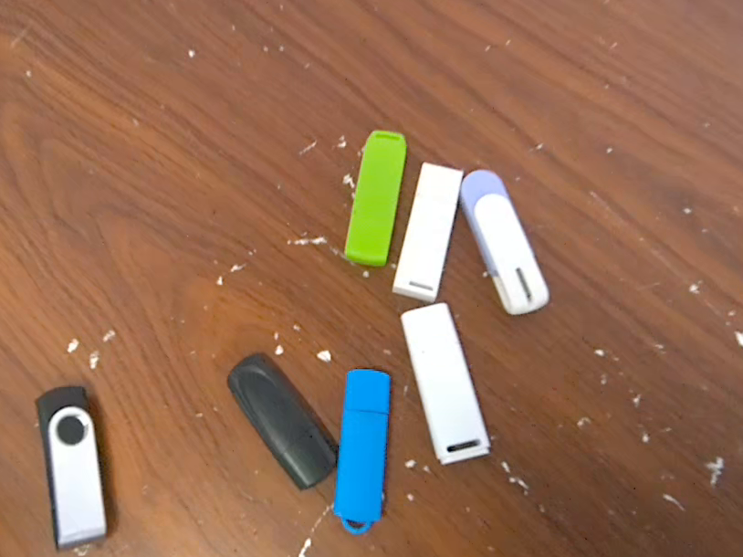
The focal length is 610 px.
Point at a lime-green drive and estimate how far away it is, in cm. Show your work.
Position in the image: (381, 158)
Opposite edges: (364, 264), (387, 131)
Apparent size = √((387 − 364)² + (264 − 131)²) = 135 px
Physical size ≈ 6.1 cm
Distance from the camera = focal length × physical size ÷ apparent size = 610 × 6.1 ÷ 135 = 27.6 cm
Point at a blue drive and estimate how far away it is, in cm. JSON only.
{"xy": [358, 508], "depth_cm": 22.5}
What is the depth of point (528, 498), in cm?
23.0
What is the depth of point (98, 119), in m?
0.306
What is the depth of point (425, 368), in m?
0.243
